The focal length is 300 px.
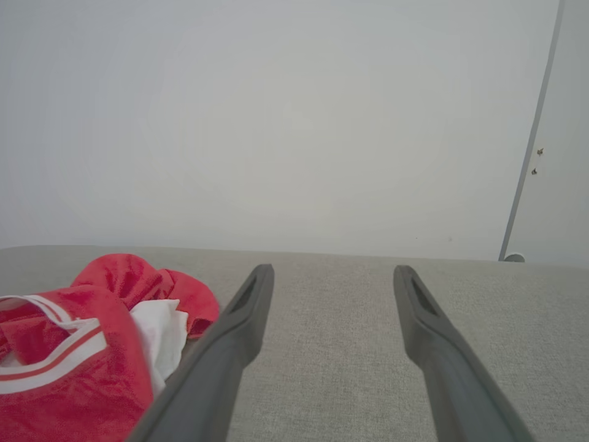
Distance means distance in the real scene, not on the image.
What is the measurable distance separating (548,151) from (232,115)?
586mm

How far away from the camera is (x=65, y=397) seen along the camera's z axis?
0.192 metres

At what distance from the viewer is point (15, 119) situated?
635 mm

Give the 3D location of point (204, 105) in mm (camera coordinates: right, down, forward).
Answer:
(-157, -204, 559)

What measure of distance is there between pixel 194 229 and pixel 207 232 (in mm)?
27

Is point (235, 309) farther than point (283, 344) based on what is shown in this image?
No

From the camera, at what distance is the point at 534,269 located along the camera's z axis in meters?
0.373

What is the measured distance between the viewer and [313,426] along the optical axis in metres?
0.211

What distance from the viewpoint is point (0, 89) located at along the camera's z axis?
615 mm

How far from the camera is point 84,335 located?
199 mm

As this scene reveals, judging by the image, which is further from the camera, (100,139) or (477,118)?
(100,139)

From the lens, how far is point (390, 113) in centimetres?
50.5

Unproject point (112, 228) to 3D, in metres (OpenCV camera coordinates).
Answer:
(-0.390, 0.017, 0.702)

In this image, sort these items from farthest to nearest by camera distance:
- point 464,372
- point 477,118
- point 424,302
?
point 477,118 > point 424,302 > point 464,372

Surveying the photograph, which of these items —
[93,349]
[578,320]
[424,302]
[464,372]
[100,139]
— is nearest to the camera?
[464,372]

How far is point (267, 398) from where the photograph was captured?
0.763 feet

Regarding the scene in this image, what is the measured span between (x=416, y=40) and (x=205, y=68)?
0.351m

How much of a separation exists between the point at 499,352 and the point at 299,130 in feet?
1.451

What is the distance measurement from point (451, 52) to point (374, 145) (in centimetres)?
18.7

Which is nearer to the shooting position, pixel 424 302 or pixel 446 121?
pixel 424 302

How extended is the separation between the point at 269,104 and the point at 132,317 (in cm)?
41.0

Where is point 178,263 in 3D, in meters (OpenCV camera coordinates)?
(-0.162, 0.060, 0.452)

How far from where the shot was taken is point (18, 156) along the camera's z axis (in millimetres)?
671
